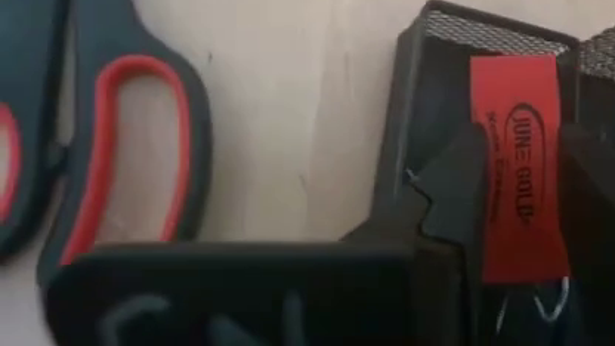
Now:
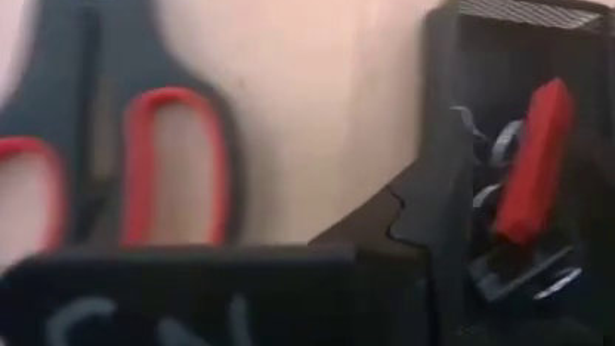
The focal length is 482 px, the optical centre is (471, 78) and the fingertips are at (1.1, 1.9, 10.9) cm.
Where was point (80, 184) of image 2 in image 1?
[43, 148]
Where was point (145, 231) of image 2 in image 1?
[106, 200]
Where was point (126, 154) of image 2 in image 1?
[89, 120]
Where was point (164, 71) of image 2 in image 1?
[135, 40]
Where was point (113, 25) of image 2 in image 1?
out of view
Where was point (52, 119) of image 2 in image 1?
[14, 82]
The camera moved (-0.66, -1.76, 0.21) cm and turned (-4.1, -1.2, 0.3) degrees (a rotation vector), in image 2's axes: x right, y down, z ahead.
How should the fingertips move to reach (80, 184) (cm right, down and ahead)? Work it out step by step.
Match in image 1: (43, 148)
Lens distortion: small
Corrected for the turn = (43, 148) rotated by (4.1, 1.2, -0.3) degrees = (64, 114)
Parallax in y = 114 - 184 = -70 px
Pixels from centre = 114 - 78 = 36 px
Depth = (focal length * move down - pixels from centre * move ahead) / parallax = (482 * (-1.76) - 36 * 0.21) / (-70) = (-848.32 - 7.56) / (-70) = -855.88 / (-70) = 12.2 cm
Right of the camera ~ -10.1 cm
Down from the camera ~ 2.7 cm
From the fingertips = (right, down, depth) - fingertips = (-10.1, 2.7, 12.2) - (1.1, 1.9, 10.9) = (-11.2, 0.8, 1.3) cm
Between the fingers? no
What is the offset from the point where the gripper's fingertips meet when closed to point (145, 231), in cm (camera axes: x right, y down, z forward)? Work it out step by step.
Match in image 1: (106, 200)
Lens distortion: small
Corrected for the turn = (106, 200) rotated by (4.1, 1.2, -0.3) degrees = (128, 164)
Parallax in y = 164 - 231 = -67 px
Pixels from centre = 164 - 78 = 86 px
Depth = (focal length * move down - pixels from centre * move ahead) / parallax = (482 * (-1.76) - 86 * 0.21) / (-67) = (-848.32 - 18.06) / (-67) = -866.38 / (-67) = 12.9 cm
Right of the camera ~ -8.9 cm
Down from the camera ~ 4.1 cm
From the fingertips = (right, down, depth) - fingertips = (-8.9, 4.1, 12.9) - (1.1, 1.9, 10.9) = (-10.0, 2.2, 2.0) cm
Between the fingers? no
